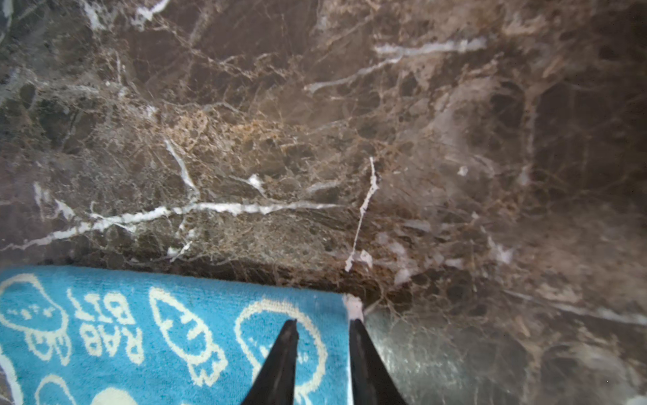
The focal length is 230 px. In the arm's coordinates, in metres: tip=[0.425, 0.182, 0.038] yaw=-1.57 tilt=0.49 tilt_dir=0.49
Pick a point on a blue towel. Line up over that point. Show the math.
Blue towel: at (109, 336)
Spot straight below the gripper: (325, 317)
Error right in the image ≈ -0.146 m
Error up in the image ≈ -0.032 m
Image right, in the arm's axes = (cos(yaw), sin(yaw)) = (cos(-1.57), sin(-1.57)) = (0.001, -1.000)
Image up, in the arm's axes = (-sin(yaw), cos(yaw)) = (1.000, 0.001)
Move = error right * image right + error up * image up = -0.146 * (0.001, -1.000) + (-0.032) * (1.000, 0.001) = (-0.032, 0.146) m
New position = tip + move = (0.425, 0.182) + (-0.032, 0.146) = (0.393, 0.328) m
Distance to move = sqrt((-0.032)^2 + 0.146^2) = 0.149 m
Lined up already (within 0.02 m)? 0.149 >= 0.02, so no
